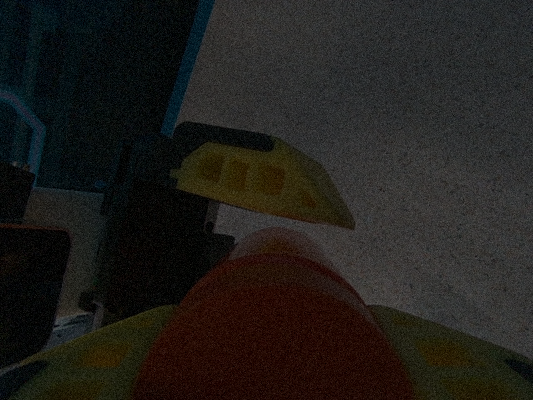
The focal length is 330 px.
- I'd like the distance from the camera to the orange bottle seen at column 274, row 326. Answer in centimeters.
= 5.7
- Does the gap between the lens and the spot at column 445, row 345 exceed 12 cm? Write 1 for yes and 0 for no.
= 0
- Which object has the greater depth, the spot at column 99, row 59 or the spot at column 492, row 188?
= spot at column 99, row 59
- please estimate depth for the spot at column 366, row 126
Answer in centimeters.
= 33.1
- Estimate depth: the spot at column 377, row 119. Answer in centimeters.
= 32.3
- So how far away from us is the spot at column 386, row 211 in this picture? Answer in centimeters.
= 30.7
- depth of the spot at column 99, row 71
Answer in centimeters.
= 59.1
